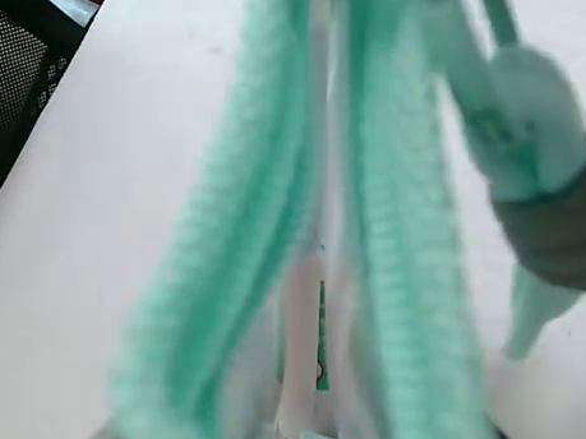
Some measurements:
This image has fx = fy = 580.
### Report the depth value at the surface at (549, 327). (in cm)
~19.3cm.

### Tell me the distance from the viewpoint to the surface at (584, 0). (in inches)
~8.3in.

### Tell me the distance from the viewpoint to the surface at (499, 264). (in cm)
~20.4cm.

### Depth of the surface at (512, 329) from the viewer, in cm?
~19.8cm.

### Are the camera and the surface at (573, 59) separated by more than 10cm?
Yes.

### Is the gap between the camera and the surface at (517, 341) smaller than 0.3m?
Yes.

